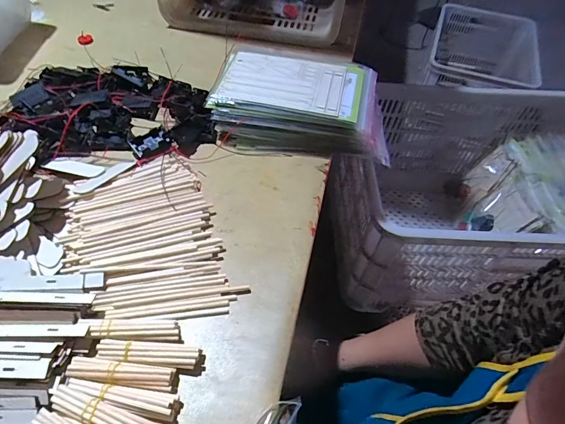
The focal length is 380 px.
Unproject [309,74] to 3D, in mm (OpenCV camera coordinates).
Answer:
(41, -213, 591)

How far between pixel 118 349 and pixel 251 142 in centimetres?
33.5

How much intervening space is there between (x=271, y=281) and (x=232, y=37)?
533mm

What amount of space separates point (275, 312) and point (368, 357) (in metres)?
0.213

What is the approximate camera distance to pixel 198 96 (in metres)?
0.596

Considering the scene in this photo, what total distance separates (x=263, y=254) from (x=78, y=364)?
22.8 centimetres

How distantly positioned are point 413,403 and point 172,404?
0.336 meters

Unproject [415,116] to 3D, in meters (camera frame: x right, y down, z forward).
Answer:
(0.310, -0.225, 0.913)

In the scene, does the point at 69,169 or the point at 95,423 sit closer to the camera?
the point at 95,423

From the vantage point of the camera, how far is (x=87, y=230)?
43.5 centimetres

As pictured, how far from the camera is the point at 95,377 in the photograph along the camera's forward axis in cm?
34.5

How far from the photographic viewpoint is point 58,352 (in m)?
0.353

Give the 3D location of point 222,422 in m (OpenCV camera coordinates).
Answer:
(-0.056, 0.195, 0.348)

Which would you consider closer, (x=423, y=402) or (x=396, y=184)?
(x=423, y=402)

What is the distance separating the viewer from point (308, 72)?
1.955ft

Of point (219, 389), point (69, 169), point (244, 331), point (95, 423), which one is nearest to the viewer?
point (95, 423)

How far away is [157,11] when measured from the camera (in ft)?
2.587

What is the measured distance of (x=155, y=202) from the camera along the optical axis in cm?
47.1

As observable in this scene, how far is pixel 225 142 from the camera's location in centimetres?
56.8

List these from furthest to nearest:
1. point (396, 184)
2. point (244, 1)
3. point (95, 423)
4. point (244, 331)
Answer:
point (396, 184) > point (244, 1) > point (244, 331) > point (95, 423)

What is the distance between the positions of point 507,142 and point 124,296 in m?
0.958

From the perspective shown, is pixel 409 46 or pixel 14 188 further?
pixel 409 46

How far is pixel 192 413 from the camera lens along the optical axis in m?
0.350
